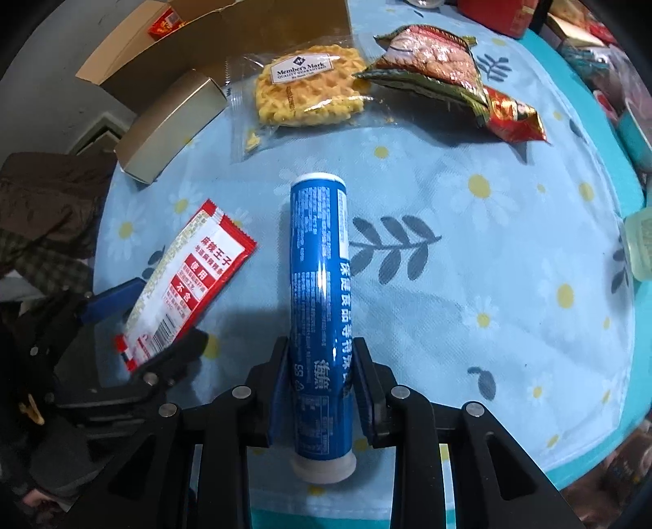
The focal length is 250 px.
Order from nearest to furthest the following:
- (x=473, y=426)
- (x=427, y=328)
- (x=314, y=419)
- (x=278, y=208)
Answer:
1. (x=473, y=426)
2. (x=314, y=419)
3. (x=427, y=328)
4. (x=278, y=208)

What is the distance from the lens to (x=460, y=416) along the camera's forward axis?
6.4 centimetres

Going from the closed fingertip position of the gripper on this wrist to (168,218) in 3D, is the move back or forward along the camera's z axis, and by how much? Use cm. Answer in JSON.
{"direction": "forward", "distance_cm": 2.5}

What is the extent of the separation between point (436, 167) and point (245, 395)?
0.15 m

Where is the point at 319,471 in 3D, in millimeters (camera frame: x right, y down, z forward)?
(-1, 86, 87)

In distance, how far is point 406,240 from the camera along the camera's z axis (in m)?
0.12

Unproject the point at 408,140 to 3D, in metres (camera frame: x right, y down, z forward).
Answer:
(0.053, -0.084, 0.131)

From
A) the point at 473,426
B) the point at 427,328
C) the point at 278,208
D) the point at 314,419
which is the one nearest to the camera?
the point at 473,426

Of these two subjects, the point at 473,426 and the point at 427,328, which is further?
the point at 427,328

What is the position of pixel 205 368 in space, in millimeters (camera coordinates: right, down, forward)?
(-69, 54, 132)

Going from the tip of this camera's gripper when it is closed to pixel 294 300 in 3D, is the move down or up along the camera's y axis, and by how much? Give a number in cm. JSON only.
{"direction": "up", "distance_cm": 2.7}

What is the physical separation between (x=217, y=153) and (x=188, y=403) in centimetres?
17.4

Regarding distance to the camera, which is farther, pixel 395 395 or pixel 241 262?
pixel 241 262

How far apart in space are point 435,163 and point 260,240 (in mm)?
112

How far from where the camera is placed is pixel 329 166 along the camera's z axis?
0.14 metres

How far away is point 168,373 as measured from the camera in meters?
0.10

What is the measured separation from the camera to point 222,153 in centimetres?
15.5

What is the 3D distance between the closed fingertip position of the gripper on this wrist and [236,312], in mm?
52

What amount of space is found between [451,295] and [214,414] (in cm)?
11.7

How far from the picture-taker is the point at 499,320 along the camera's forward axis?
0.11 metres

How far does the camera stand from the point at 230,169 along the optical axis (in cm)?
15.0

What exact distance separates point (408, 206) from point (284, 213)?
69mm

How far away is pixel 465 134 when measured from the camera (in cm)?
12.5

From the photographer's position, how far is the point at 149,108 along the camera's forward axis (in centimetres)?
13.8

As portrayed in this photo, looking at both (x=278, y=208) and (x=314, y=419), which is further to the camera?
(x=278, y=208)

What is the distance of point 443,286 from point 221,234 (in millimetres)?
125

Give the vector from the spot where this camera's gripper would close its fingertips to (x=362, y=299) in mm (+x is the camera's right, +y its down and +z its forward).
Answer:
(19, -25, -5)
